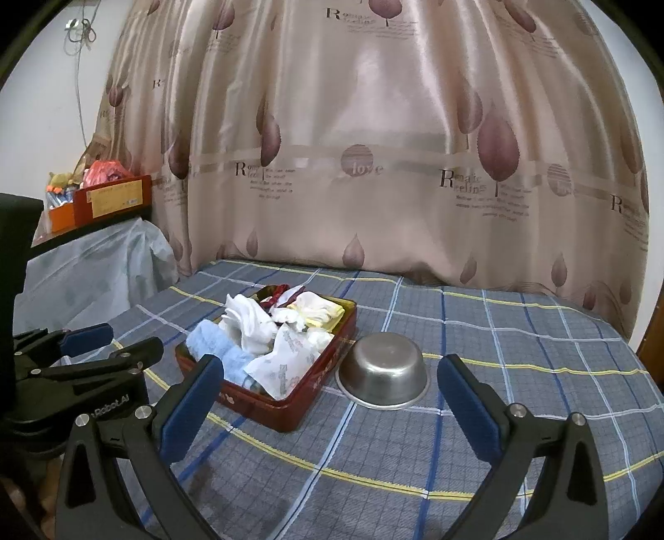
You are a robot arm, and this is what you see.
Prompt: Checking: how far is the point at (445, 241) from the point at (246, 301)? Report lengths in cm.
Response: Close to 43.8 centimetres.

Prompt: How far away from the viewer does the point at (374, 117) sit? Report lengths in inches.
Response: Roughly 19.0 inches.

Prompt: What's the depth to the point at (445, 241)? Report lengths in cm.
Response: That's 52.8 centimetres.

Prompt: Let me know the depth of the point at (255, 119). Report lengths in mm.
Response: Close to 571 millimetres.

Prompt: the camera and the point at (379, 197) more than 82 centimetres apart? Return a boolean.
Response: false

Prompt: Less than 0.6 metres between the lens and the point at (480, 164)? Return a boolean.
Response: true

